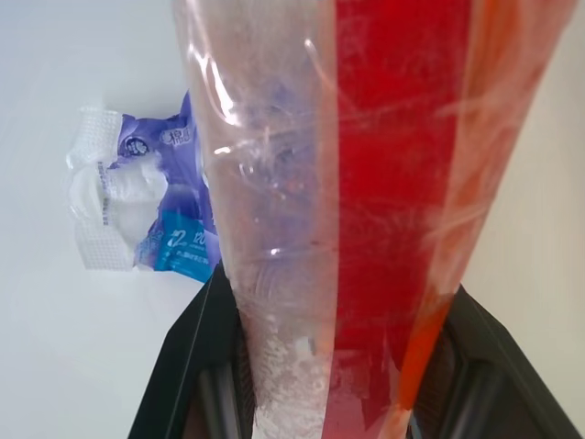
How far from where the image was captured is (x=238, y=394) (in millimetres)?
63

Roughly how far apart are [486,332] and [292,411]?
4.0 centimetres

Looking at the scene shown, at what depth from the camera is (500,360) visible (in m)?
0.063

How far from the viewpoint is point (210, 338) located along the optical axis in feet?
0.205

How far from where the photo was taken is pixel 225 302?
69mm

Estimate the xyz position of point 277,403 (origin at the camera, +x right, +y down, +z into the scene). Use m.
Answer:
(-0.003, 0.036, 0.070)

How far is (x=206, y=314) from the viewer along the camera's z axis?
0.067m

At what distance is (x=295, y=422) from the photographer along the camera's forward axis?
7.1cm

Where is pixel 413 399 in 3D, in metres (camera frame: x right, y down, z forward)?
(0.023, 0.034, 0.069)

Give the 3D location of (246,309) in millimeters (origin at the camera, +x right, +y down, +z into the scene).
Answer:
(-8, 17, 66)

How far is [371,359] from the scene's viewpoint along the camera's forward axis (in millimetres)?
63

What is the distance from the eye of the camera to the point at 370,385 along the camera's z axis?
0.065 m

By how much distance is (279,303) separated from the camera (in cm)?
6.4
